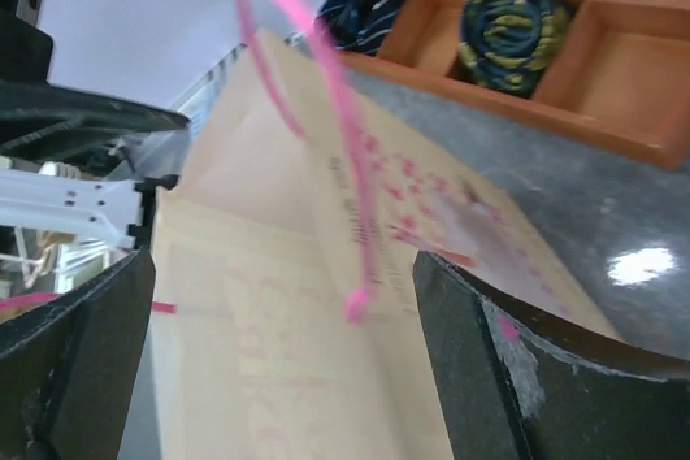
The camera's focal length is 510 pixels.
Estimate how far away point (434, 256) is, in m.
0.137
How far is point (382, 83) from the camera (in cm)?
54.6
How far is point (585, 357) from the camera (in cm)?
7.3
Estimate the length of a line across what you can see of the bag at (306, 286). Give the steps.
Actual span ≈ 23.5 cm
Edges: (161, 443), (437, 147)
Span in pixels = √((437 − 161)² + (443 − 147)²) = 405 px
